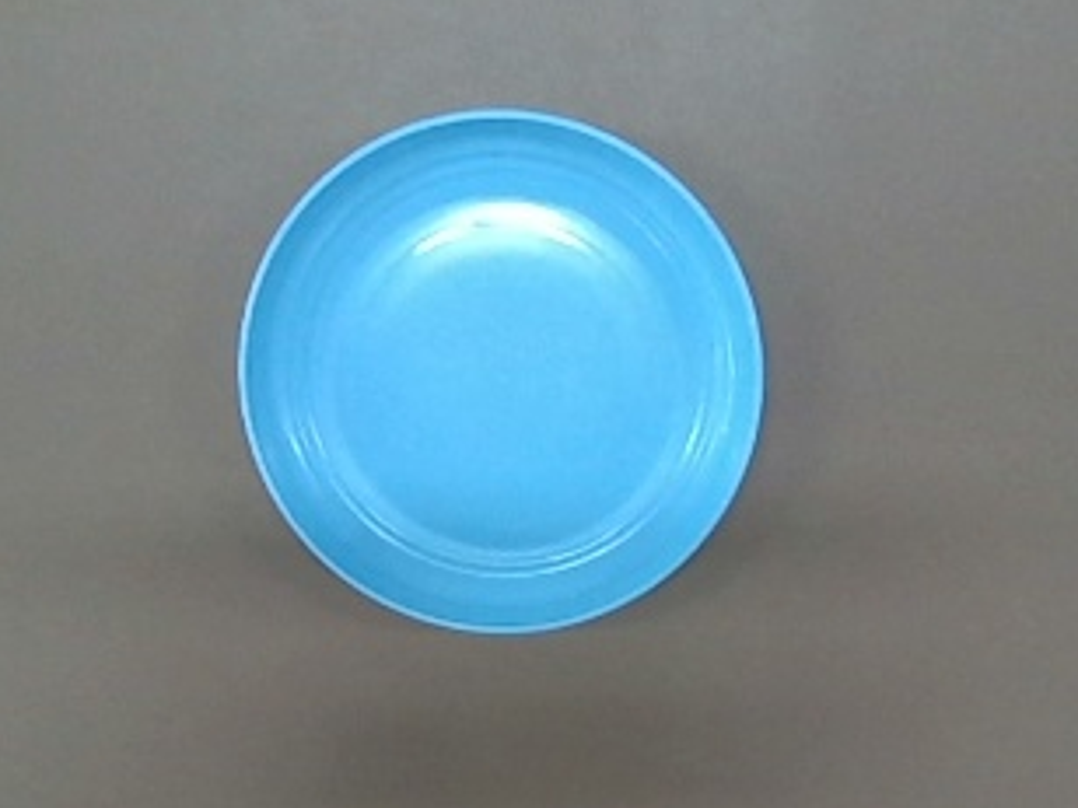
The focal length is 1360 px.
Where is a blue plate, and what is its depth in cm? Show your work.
Location: (498, 372)
Edges: (239, 374), (764, 374)
Apparent span = 764 - 239 = 525 px
True span ≈ 19.8 cm
Depth = focal length × true span / apparent span = 1360 × 19.8 / 525 = 51.3 cm
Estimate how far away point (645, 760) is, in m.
0.573
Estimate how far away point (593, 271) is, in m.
0.522
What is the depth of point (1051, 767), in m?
0.575
